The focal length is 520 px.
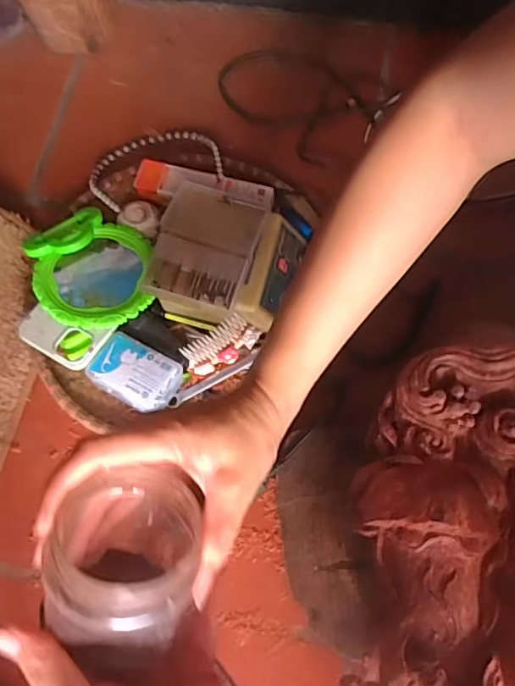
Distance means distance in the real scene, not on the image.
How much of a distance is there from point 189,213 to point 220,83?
26.0 cm

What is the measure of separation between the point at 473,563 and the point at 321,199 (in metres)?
0.44

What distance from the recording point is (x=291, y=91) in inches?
26.54

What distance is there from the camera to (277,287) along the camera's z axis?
0.53 m

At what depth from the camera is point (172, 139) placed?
0.64 metres

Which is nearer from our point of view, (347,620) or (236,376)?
(347,620)

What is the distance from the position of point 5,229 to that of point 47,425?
221 millimetres

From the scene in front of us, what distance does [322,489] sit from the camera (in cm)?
48.7

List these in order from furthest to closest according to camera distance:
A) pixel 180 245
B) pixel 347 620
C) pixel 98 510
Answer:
pixel 180 245, pixel 347 620, pixel 98 510

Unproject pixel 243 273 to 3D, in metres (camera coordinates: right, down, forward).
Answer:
(-0.014, -0.068, 0.512)

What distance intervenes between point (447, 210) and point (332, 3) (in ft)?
1.62

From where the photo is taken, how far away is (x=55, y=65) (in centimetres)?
68.8

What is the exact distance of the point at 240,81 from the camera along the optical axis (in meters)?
0.67

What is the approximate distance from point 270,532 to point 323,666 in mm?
129

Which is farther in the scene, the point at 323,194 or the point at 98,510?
the point at 323,194

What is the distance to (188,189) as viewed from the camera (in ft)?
1.76

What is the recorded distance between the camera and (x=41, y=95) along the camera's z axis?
2.233 feet

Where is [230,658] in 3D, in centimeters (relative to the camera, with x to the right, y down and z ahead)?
(-2.5, 29.1, 48.4)

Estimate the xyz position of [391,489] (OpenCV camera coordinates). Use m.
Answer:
(0.079, 0.086, 0.307)

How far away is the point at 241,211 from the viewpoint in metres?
0.53

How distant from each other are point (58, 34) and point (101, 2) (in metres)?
0.07

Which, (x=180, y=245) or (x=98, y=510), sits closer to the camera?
(x=98, y=510)

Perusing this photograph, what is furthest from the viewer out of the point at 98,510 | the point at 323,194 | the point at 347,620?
the point at 323,194
